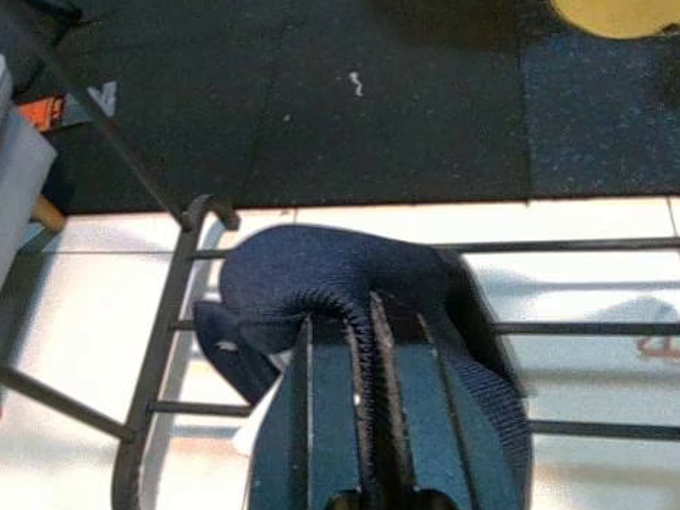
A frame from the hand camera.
Compare the depth of the dark garment at pixel (321, 271) and the spot at pixel (313, 461). Which is farther?
The dark garment at pixel (321, 271)

what depth is the spot at pixel (402, 317) at
Report lengths in inches.
3.8 in

Is the spot at pixel (579, 419) farther from the camera than the spot at pixel (373, 491)?
Yes

